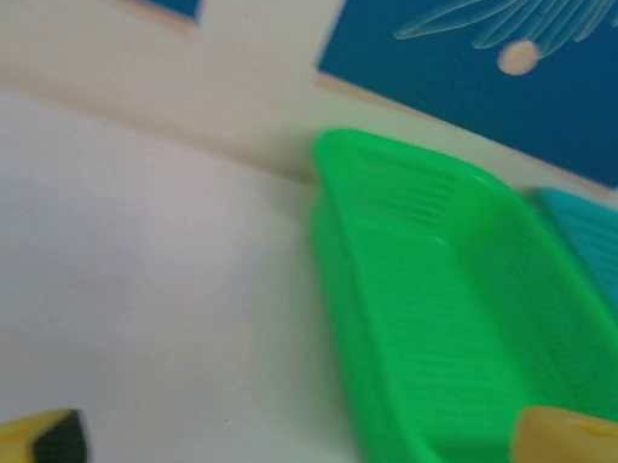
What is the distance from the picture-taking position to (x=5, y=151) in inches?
16.17

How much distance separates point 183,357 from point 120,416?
0.061m

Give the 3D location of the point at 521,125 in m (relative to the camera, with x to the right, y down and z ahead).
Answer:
(0.236, -0.118, 0.542)

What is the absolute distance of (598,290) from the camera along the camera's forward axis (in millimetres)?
453

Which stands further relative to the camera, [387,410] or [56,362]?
[56,362]

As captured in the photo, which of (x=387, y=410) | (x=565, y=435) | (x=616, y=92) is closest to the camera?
(x=565, y=435)

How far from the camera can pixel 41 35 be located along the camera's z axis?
46.3 cm

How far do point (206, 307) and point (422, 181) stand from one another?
0.951ft

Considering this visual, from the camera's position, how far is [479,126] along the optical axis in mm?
541

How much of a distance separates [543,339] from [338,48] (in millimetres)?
346

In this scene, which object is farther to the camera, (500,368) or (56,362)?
(500,368)

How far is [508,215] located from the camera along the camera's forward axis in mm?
534

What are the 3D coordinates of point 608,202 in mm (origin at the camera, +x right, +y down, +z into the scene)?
(380, -36, 615)

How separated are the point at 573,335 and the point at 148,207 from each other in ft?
1.325

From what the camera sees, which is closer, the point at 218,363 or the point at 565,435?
the point at 565,435

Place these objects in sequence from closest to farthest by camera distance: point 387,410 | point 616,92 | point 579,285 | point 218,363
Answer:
point 387,410, point 218,363, point 579,285, point 616,92

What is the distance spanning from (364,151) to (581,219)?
305 millimetres

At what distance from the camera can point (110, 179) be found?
0.438m

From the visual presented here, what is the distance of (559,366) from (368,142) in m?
0.279

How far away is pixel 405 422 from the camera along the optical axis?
0.829ft

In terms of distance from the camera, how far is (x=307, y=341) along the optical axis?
391 millimetres

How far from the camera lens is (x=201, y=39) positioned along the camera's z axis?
0.472 m

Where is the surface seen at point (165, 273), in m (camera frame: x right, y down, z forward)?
(-0.118, 0.035, 0.383)
